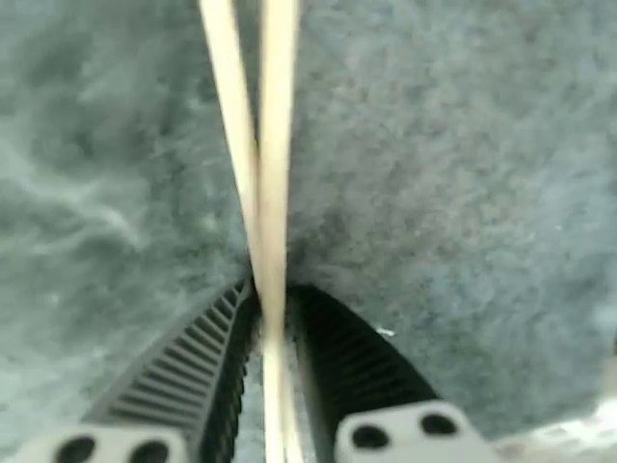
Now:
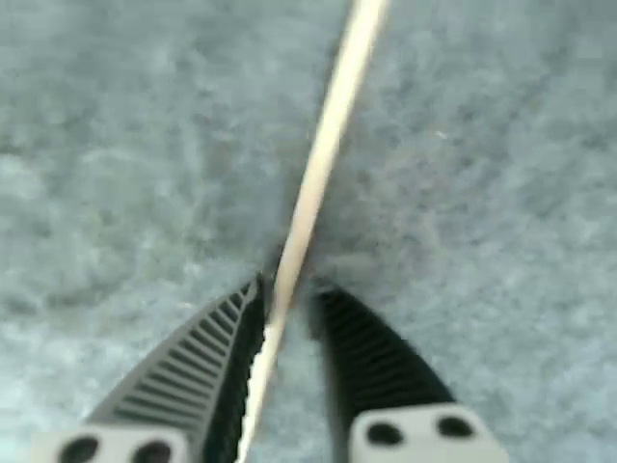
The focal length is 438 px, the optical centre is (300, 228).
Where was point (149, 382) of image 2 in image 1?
on the gripper
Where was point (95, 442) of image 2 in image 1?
on the gripper
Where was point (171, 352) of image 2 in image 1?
on the gripper
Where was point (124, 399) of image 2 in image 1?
on the gripper
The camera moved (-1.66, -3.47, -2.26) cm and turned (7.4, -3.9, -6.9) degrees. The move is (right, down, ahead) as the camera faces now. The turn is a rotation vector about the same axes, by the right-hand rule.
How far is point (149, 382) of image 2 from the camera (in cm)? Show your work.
In image 1: it moves with the camera, so can't triangulate
Depth by eye ≈ 8.8 cm
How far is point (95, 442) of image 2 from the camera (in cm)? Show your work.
In image 1: it moves with the camera, so can't triangulate
Depth by eye ≈ 7.2 cm
